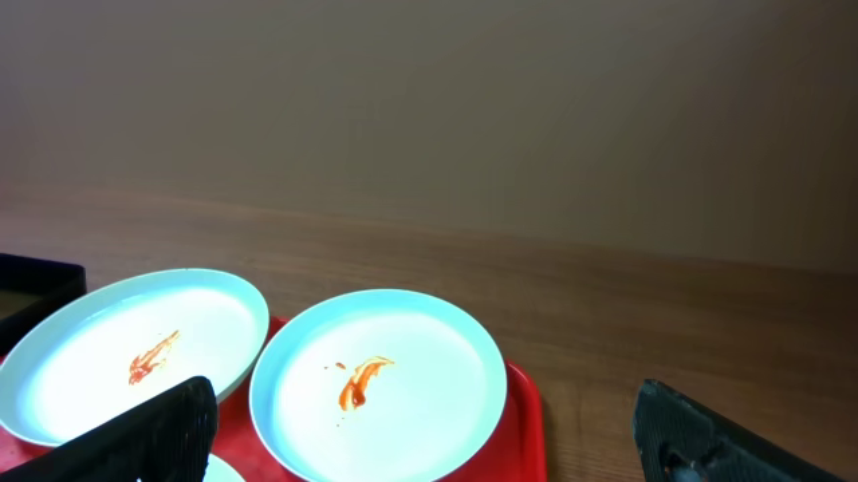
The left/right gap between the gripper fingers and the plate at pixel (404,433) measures 0.6in to the left.
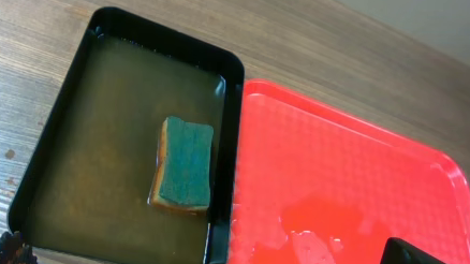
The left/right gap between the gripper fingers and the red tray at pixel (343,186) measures 7.0in to the right.
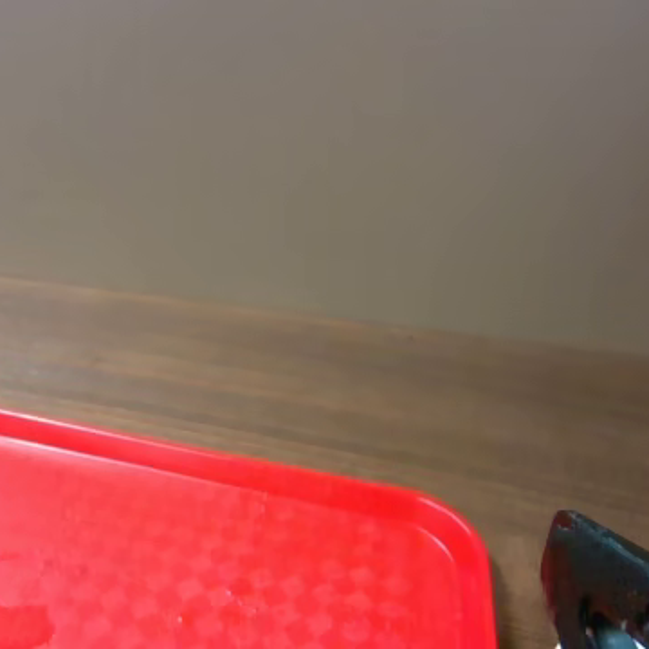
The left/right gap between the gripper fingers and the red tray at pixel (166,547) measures 2.2in to the left.
